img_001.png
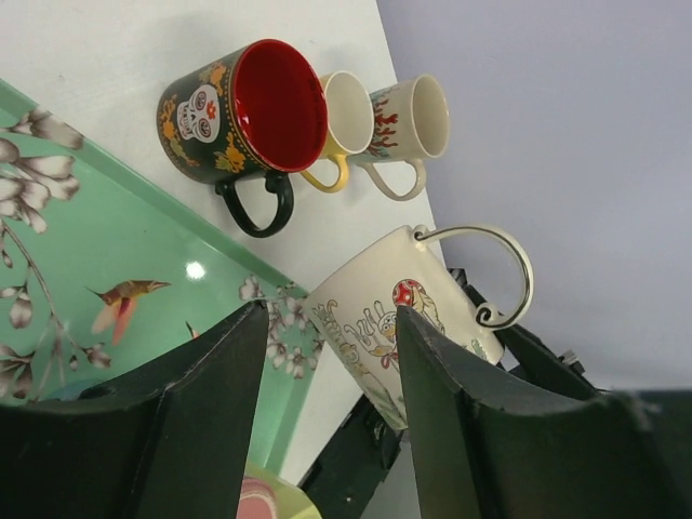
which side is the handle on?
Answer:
Right
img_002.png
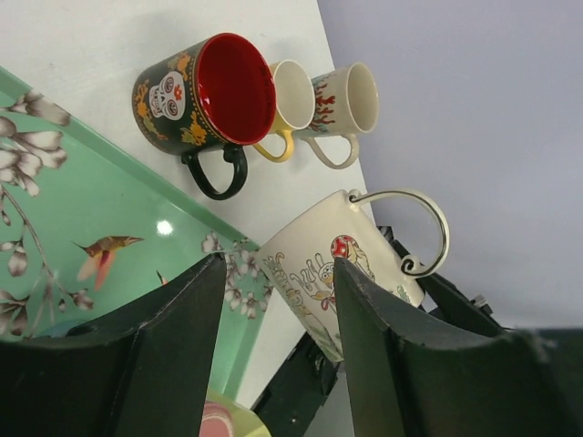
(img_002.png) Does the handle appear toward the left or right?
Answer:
Right
